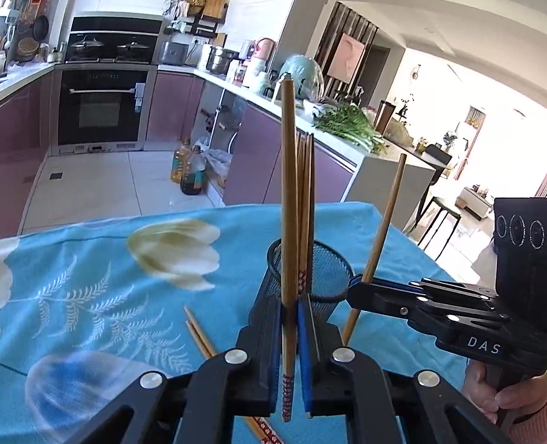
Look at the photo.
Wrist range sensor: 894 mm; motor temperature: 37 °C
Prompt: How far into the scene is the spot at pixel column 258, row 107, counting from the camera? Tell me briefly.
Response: The camera sees the spot at pixel column 258, row 107 at a depth of 132 centimeters.

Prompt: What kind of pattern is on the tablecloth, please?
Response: Flowers and leafy sprigs

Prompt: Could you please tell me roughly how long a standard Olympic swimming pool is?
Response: 50 metres

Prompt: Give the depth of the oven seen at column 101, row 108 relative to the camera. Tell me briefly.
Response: The camera sees the oven seen at column 101, row 108 at a depth of 181 centimeters.

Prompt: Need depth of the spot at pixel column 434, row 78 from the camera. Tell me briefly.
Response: The distance from the camera to the spot at pixel column 434, row 78 is 413 centimeters.

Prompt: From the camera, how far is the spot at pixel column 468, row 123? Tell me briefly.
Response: The distance between the lens and the spot at pixel column 468, row 123 is 473 centimeters.

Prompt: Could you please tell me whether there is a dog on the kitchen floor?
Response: No, there isn't.

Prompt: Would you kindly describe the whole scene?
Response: A black gripper is reaching over a table with a blue cloth, where thin wooden sticks stand in a dark mesh cup and others lie on the cloth. Behind it is a bright kitchen with purple cabinets, a built-in oven and a counter holding kettles, pots and leafy greens.

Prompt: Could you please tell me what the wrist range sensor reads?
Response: 894 mm

